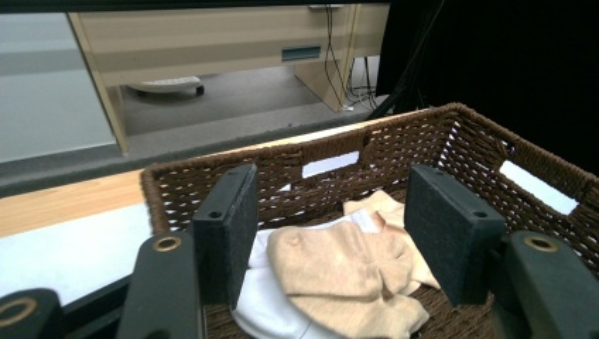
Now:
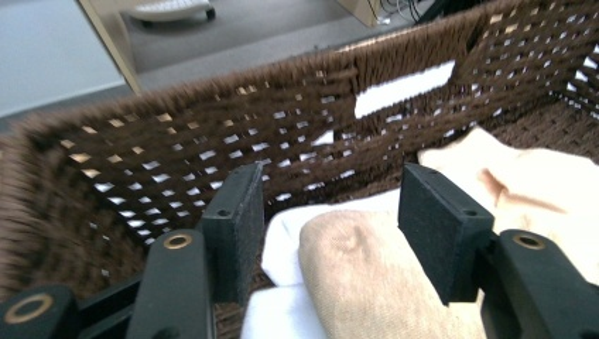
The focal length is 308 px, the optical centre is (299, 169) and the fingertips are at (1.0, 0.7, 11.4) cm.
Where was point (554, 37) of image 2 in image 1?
[415, 141]
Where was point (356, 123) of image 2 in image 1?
[303, 181]
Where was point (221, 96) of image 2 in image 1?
[235, 161]
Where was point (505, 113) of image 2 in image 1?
[400, 183]
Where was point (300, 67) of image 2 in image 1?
[274, 150]
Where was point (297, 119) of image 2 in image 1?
[270, 176]
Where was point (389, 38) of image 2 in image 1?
[318, 139]
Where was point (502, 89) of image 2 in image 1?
[390, 168]
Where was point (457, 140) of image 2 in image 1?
[367, 196]
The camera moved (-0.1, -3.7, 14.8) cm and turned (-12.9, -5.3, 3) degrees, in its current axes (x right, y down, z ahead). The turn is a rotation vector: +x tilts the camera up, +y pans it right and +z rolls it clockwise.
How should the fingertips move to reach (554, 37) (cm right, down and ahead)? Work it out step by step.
In image 1: (415, 141)
Lens distortion: small
Without the rotation = (415, 141) rotated by (12.9, 5.3, -3) degrees = (452, 58)
Disparity in x = 452 - 554 = -102 px
Pixels from centre = 452 - 299 = 153 px
Depth = (focal length * move right - pixels from centre * move ahead) / disparity = (308 * (-0.1) - 153 * 14.8) / (-102) = (-30.8 - 2264.4) / (-102) = -2295.2 / (-102) = 22.5 cm
Right of the camera: about 18.8 cm
Down from the camera: about -9.8 cm
Offset = (right, down, depth) - fingertips = (18.8, -9.8, 22.5) - (1.0, 0.7, 11.4) = (17.8, -10.5, 11.1) cm
Between the fingers? no
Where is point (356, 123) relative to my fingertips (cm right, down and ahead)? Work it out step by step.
In image 1: (303, 181)
Lens distortion: small
Without the rotation = (303, 181) rotated by (12.9, 5.3, -3) degrees = (331, 110)
Disparity in x = 331 - 356 = -25 px
Pixels from centre = 331 - 299 = 32 px
Depth = (focal length * move right - pixels from centre * move ahead) / disparity = (308 * (-0.1) - 32 * 14.8) / (-25) = (-30.8 - 473.6) / (-25) = -504.4 / (-25) = 20.2 cm
Right of the camera = (x - centre x) * depth / focal length = (356 - 299) * 20.2 / 308 = 3.7 cm
Down from the camera = (y - centre y) * depth / focal length = (123 - 169) * 20.2 / 308 = -3.0 cm
Offset = (right, down, depth) - fingertips = (3.7, -3.0, 20.2) - (1.0, 0.7, 11.4) = (2.7, -3.7, 8.8) cm
Between the fingers? no
